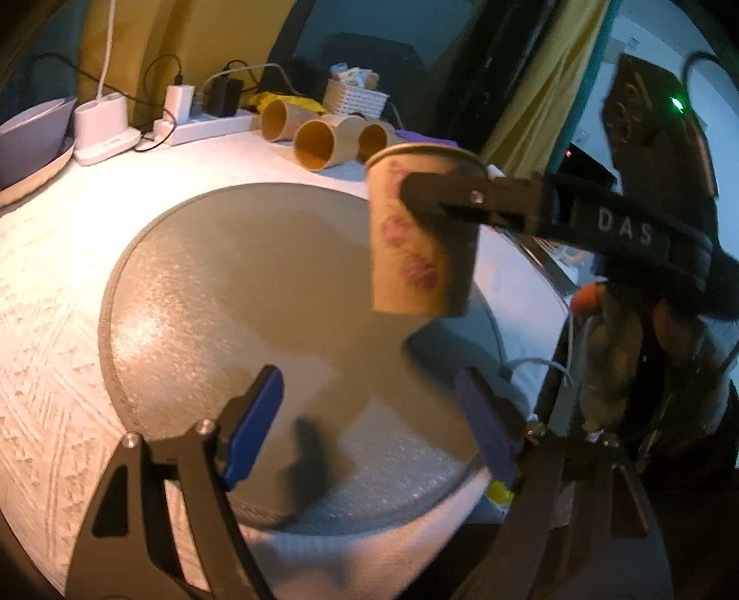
Q1. Is it the surface at <163, 158> or the surface at <601, 292> that's farther from the camera?
A1. The surface at <163, 158>.

Q2. Could you work out the distance between the surface at <277, 73> and the surface at <359, 221>?
A2. 428 millimetres.

Q3. i need the depth for the surface at <311, 432>
A3. 125 millimetres.

Q4. The surface at <359, 221> vs the surface at <253, 97>: is the first one nearer the camera? Return a boolean.
A4. True

Q5. Could you estimate how far the surface at <583, 213> is from the camera?
A5. 60 millimetres.

